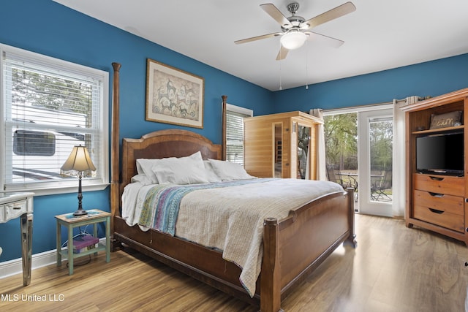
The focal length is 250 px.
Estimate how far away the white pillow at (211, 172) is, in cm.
350.8
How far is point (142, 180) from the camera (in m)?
2.860
